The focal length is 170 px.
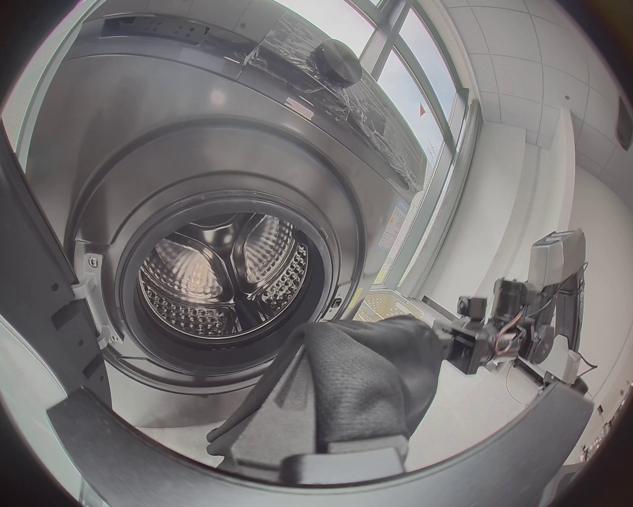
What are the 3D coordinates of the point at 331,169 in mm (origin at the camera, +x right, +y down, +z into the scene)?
(19, -104, 198)

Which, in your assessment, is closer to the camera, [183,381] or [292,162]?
[292,162]

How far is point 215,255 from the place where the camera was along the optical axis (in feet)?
1.442

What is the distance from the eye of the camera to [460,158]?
58.71 inches

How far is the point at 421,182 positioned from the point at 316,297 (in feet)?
1.068

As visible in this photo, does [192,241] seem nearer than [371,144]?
No

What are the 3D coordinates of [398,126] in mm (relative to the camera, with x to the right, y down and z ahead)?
(134, -207, 221)

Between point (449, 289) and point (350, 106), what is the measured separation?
2.473m

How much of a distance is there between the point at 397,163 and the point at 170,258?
1.859 feet

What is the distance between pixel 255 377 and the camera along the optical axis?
12.14 inches

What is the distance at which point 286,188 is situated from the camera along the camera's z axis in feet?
0.613

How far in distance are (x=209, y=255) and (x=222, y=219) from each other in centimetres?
11.2

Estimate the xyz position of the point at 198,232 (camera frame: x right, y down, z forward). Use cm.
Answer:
(-30.3, -5.3, 39.0)

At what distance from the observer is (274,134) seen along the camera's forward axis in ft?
0.480

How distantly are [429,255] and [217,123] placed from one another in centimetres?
229.1

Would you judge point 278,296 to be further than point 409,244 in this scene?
No

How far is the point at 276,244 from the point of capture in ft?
1.880

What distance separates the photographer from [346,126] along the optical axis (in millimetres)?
172

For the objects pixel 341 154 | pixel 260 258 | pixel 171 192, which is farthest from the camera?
pixel 260 258

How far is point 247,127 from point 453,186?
2.337m

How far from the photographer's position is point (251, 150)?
0.476 ft

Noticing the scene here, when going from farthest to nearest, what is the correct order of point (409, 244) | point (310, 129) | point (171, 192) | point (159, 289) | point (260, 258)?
point (409, 244) > point (260, 258) > point (159, 289) > point (310, 129) > point (171, 192)

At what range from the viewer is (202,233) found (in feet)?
1.298
